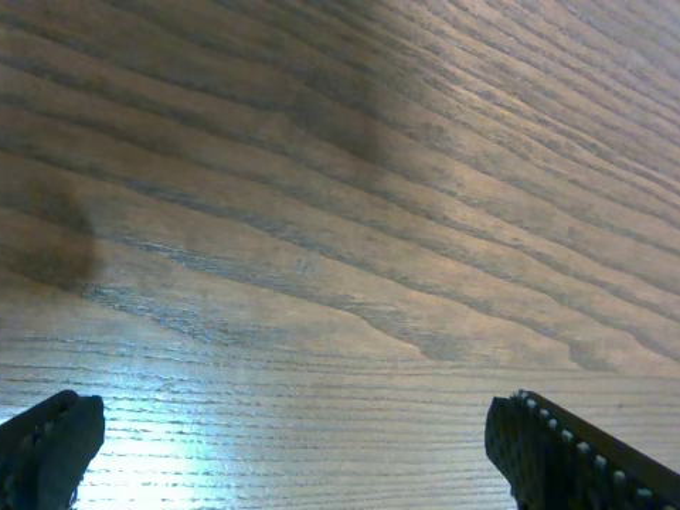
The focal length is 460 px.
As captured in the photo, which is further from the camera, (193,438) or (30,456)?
(193,438)

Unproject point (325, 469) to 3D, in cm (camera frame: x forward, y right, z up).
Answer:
(16.1, -0.5, -7.5)

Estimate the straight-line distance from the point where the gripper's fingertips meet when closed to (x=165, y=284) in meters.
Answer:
0.056

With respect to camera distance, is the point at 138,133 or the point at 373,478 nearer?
the point at 138,133

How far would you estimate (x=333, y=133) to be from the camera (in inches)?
5.51

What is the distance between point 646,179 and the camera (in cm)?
21.2

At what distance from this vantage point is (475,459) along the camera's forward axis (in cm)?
19.5

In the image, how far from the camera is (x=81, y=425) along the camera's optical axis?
0.089 meters

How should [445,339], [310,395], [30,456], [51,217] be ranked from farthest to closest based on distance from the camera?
[445,339]
[310,395]
[51,217]
[30,456]

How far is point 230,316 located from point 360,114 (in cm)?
7.3

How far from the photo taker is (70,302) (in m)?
0.114

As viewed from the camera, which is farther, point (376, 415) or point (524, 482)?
point (376, 415)

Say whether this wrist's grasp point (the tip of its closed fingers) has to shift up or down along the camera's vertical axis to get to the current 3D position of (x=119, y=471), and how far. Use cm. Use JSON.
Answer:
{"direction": "down", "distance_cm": 2.9}

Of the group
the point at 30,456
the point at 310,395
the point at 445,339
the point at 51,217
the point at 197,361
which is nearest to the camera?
the point at 30,456

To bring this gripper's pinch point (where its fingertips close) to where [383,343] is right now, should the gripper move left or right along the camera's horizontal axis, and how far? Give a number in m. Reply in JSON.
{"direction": "right", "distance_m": 0.024}

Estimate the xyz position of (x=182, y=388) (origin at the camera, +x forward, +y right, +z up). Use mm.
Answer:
(132, -47, -40)

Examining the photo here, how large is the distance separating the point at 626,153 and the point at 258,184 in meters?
0.162

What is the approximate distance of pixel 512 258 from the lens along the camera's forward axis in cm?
18.3

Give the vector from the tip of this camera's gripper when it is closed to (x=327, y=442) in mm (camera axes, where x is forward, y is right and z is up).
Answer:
(65, 5, -31)

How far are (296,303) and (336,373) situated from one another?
0.030 meters

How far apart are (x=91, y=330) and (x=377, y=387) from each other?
9.6 centimetres

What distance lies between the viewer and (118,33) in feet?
0.357

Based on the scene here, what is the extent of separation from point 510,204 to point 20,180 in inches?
6.25

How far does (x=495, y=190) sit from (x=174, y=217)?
0.375 ft

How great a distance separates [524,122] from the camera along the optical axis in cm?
17.4

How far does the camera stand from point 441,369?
0.177 metres

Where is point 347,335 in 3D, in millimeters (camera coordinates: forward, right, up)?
(155, 2, -27)
